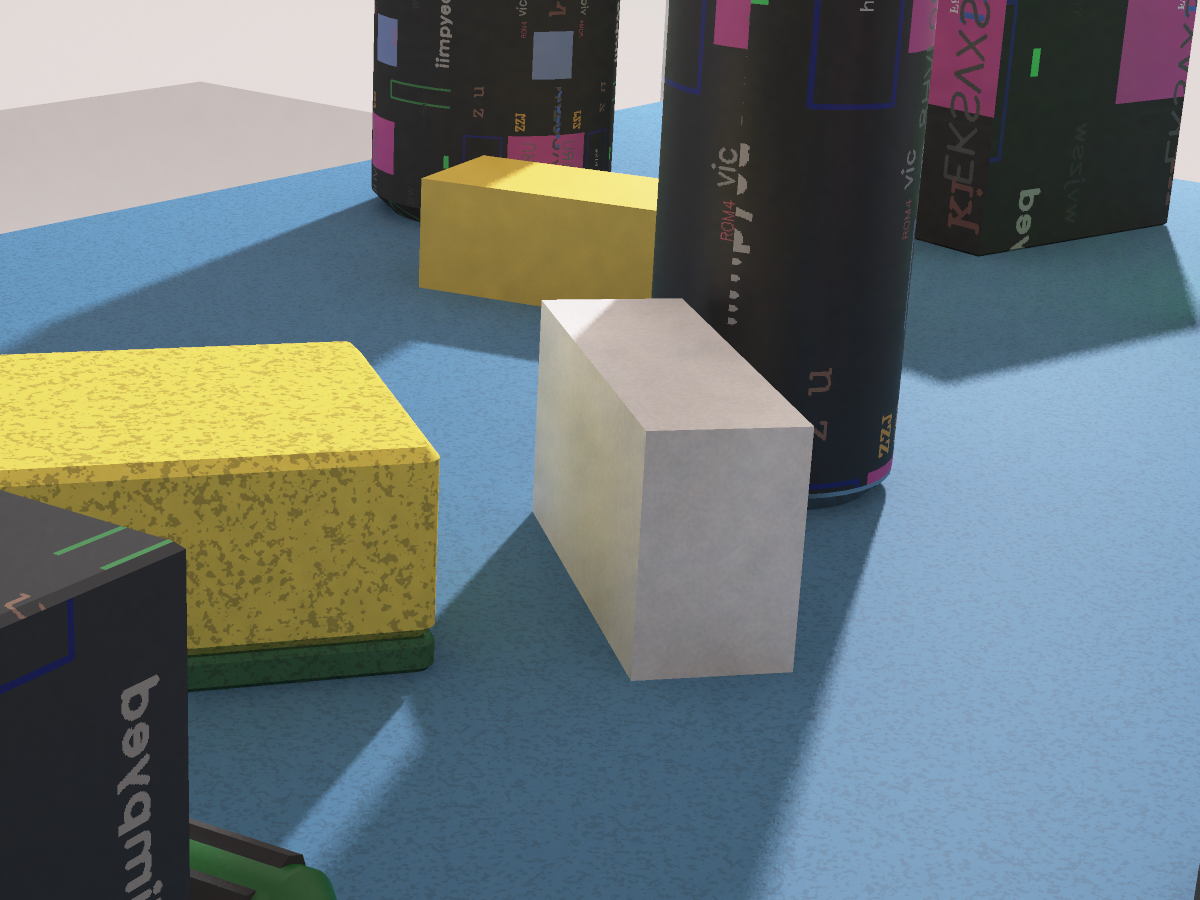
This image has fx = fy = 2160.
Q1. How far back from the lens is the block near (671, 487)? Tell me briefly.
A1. Estimated at 348 millimeters.

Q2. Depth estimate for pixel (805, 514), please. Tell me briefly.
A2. It's roughly 355 millimeters from the lens.

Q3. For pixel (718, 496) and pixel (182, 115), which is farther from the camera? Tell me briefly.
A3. Pixel (182, 115) is more distant.

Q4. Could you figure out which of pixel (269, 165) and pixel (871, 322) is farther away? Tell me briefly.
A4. Pixel (269, 165) is farther.

